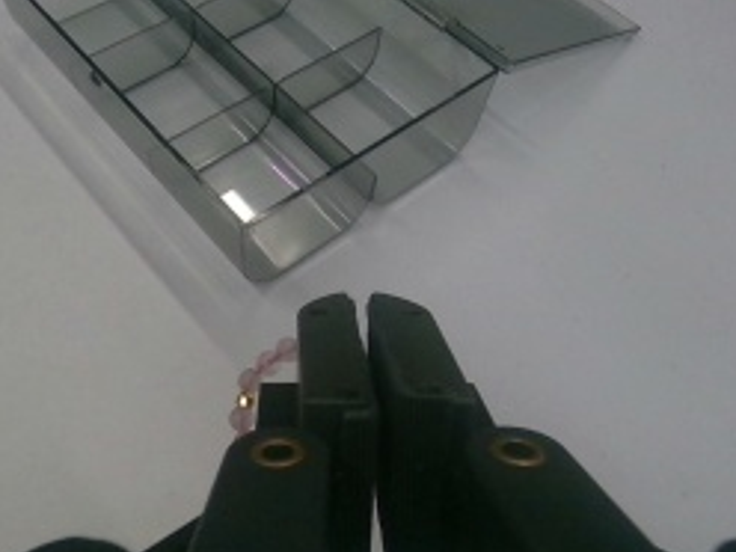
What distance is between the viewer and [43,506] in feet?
0.62

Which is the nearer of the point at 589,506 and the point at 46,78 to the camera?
the point at 589,506

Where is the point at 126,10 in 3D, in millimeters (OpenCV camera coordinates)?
(-120, -132, 312)

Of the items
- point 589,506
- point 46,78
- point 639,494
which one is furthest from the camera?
point 46,78

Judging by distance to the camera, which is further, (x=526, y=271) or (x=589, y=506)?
(x=526, y=271)

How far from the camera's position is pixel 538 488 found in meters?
0.07

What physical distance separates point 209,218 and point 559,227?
144mm

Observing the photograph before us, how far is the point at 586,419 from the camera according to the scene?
233 mm

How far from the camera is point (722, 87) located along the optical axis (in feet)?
1.11

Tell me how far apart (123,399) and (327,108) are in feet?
0.52

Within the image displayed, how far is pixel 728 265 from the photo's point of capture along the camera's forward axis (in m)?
0.28

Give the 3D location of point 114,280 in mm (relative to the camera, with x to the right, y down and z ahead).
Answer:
(-96, 2, 234)

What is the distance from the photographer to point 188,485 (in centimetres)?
19.9

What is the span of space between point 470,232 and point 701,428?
0.355 ft

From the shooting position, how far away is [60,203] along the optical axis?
0.25 m

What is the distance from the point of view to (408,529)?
0.250 feet

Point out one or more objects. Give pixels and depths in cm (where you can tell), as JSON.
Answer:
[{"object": "pink bead bracelet", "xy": [256, 375]}, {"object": "box", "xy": [238, 84], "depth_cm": 28.8}]

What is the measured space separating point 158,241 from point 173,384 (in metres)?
0.06
